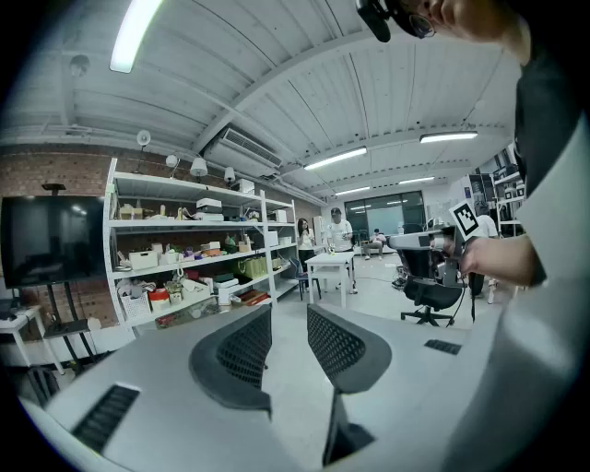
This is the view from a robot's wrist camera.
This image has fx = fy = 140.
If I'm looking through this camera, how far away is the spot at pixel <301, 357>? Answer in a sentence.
The z-distance from the camera to the spot at pixel <301, 357> is 3.5 feet.
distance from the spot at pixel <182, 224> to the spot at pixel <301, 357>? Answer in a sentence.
The distance separating the spot at pixel <182, 224> and the spot at pixel <301, 357> is roughly 5.6 feet.
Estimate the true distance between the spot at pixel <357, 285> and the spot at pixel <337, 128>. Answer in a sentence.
A string stretched from the spot at pixel <357, 285> to the spot at pixel <337, 128> would measure 9.5 feet.
